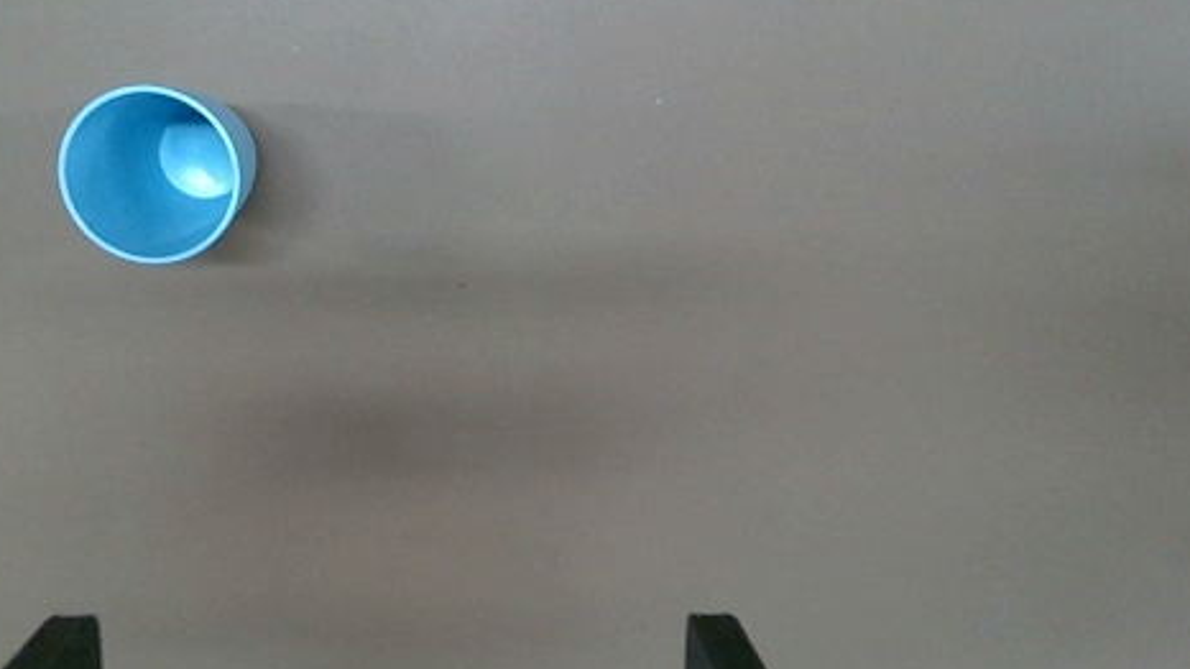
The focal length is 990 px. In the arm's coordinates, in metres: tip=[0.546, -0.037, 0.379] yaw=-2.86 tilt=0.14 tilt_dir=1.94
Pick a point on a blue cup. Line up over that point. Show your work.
Blue cup: at (159, 162)
Going straight down, the gripper lands at: (431, 218)
Gap right in the image ≈ -0.142 m
Gap up in the image ≈ 0.035 m
Image right, in the arm's axes = (cos(yaw), sin(yaw)) = (cos(-2.86), sin(-2.86)) = (-0.961, -0.278)
Image up, in the arm's axes = (-sin(yaw), cos(yaw)) = (0.278, -0.961)
Move = gap right * image right + gap up * image up = -0.142 * (-0.961, -0.278) + 0.035 * (0.278, -0.961) = (0.146, 0.006) m
Target = tip + move = (0.546, -0.037) + (0.146, 0.006) = (0.692, -0.031) m
Length of the move = sqrt(0.146^2 + 0.006^2) = 0.146 m
Lined up already (within 0.02 m)? 0.146 >= 0.02, so no
